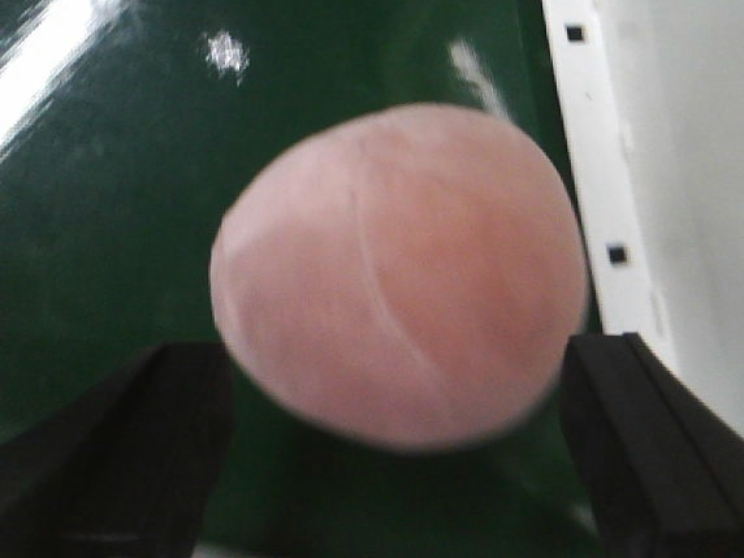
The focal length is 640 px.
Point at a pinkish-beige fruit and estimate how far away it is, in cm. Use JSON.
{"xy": [397, 277], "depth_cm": 14.6}
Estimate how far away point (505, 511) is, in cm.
20.6
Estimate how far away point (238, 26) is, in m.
0.227
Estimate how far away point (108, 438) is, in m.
0.084
